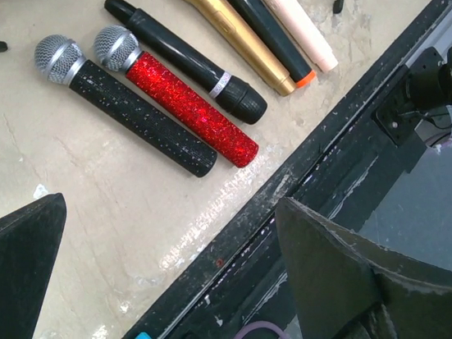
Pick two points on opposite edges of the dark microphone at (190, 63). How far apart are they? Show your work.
True span ≈ 23.4 cm
Edges: (105, 3), (262, 115)
Span in the image = sqrt((262 - 105)^2 + (115 - 3)^2) = 193 px
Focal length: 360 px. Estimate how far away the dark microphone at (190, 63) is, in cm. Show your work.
Depth = focal length * true span / span in the image = 360 * 23.4 / 193 = 43.6 cm
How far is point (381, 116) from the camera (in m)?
0.552
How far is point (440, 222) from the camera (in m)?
0.565
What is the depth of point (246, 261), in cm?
45.1
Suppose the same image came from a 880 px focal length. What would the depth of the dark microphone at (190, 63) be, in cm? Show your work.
Depth = focal length * true span / span in the image = 880 * 23.4 / 193 = 106.7 cm
